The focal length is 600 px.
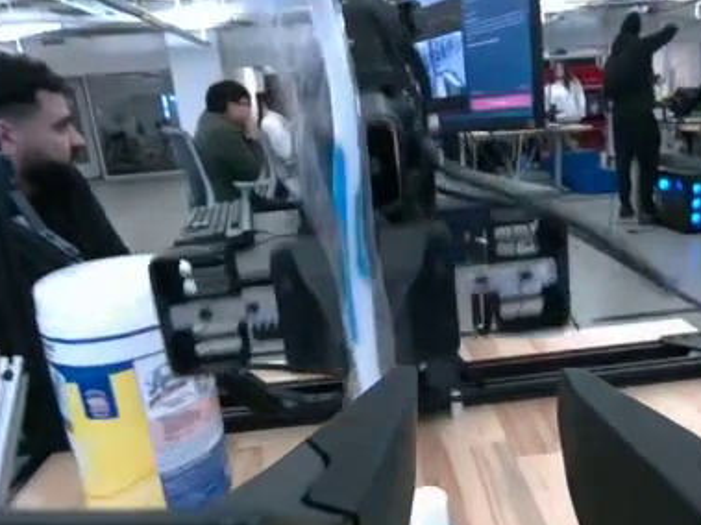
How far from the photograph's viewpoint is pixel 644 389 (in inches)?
24.39

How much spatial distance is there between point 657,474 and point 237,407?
62.4 centimetres

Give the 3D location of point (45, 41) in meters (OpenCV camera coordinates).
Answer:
(-2.318, -1.695, 4.992)

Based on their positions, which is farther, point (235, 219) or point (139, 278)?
point (235, 219)

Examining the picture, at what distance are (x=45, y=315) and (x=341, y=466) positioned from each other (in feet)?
1.368

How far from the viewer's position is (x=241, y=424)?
2.096ft

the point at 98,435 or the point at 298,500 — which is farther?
the point at 98,435

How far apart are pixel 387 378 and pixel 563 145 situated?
574.9 centimetres

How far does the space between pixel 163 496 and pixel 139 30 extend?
203.63 inches

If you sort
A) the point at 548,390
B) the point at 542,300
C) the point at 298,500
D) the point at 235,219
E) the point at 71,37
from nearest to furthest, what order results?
the point at 298,500 < the point at 542,300 < the point at 548,390 < the point at 235,219 < the point at 71,37

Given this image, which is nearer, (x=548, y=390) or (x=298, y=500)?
(x=298, y=500)

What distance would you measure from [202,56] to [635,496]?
17.707 feet

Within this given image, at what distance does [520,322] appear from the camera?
0.268m

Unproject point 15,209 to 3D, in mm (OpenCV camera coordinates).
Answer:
(-298, -46, 581)

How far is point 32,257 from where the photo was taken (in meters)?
0.590

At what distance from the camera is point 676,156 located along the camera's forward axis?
4922 mm

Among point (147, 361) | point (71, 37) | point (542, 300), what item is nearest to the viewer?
point (542, 300)

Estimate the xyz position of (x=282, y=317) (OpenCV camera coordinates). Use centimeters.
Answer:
(-2.8, 2.3, 25.6)

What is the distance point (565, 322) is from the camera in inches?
10.60

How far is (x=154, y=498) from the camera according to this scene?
1.487 feet

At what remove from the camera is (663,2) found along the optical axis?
4864mm

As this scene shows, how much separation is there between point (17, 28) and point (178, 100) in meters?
1.230

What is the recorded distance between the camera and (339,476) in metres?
0.065
